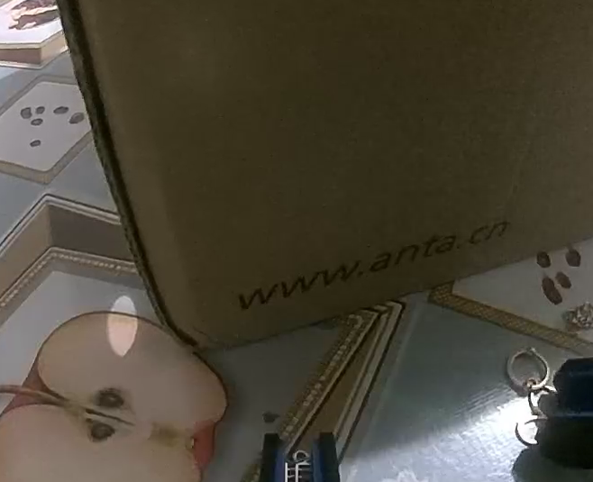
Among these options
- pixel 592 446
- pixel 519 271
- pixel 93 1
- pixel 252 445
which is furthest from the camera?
pixel 519 271

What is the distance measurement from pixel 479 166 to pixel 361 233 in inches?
1.23

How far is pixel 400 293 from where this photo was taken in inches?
5.97

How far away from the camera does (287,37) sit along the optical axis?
8.2cm

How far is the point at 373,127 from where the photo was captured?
0.101m

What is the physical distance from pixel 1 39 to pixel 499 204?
0.294 meters

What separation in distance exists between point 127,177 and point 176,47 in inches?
1.06

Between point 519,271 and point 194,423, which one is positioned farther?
point 519,271

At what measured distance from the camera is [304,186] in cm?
10.8

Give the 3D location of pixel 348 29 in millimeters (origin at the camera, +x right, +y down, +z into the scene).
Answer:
(8, -34, 84)

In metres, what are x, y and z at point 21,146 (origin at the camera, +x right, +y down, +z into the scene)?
(-0.114, -0.042, 0.209)

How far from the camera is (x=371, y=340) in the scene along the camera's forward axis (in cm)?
14.6

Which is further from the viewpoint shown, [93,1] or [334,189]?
[334,189]

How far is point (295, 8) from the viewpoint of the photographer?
0.078 m

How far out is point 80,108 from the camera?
0.224 meters

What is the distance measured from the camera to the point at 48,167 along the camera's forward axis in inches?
7.81

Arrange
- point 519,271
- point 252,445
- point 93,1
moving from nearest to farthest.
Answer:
point 93,1
point 252,445
point 519,271

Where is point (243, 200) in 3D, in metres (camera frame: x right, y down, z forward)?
(-0.010, -0.008, 0.105)

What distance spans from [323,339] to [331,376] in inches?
0.45

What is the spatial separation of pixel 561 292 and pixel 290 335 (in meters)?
0.085

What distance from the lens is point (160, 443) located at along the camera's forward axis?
127 millimetres

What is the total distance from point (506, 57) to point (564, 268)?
9.3 cm

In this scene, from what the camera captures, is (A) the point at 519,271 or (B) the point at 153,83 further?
(A) the point at 519,271
